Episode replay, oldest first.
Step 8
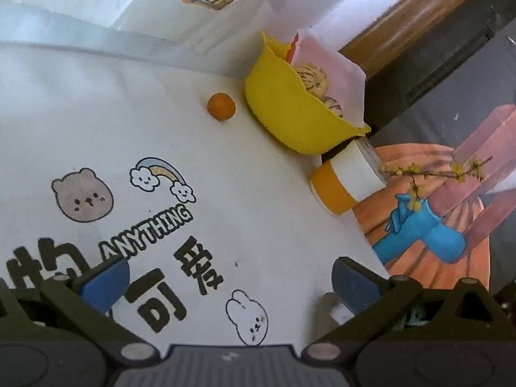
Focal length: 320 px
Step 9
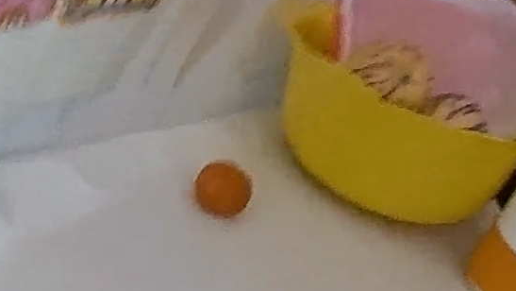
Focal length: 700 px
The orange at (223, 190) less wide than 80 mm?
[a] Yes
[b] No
[a] Yes

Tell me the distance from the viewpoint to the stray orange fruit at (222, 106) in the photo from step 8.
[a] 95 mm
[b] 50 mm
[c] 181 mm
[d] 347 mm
[d] 347 mm

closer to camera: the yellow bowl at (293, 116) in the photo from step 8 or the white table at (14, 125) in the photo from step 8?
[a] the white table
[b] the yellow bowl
[a] the white table

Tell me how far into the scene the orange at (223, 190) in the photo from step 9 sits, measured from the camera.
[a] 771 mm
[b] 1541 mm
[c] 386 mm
[c] 386 mm

